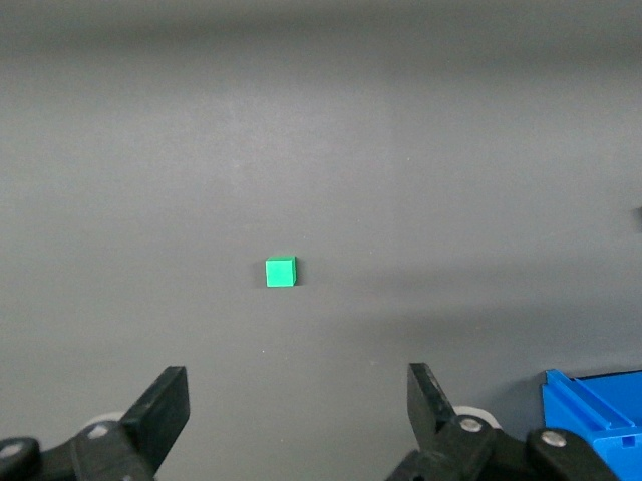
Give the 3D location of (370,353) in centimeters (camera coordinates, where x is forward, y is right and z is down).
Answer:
(55.9, 6.7, 15.6)

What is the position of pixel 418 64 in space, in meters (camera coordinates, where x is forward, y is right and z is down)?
(0.508, 0.124, -0.237)

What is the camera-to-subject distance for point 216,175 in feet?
1.760

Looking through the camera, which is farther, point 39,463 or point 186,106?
point 186,106

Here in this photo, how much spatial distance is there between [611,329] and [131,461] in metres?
0.641

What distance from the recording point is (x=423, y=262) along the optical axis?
0.540 metres

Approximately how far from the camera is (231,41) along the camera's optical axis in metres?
0.513

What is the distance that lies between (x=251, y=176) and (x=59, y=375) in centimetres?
42.0

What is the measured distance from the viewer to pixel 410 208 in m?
0.532

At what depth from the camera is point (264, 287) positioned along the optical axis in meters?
0.554

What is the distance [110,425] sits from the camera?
0.110 metres

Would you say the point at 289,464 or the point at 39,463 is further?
the point at 289,464

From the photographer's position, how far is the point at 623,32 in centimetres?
49.4

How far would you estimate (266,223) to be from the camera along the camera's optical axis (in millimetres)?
543

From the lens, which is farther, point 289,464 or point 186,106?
point 289,464

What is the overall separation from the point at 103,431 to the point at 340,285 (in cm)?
45.0

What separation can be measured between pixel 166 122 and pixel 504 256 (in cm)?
50.0

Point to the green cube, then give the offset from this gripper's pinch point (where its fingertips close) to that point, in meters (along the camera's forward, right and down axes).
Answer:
(279, 272), offset (0.364, -0.050, -0.025)
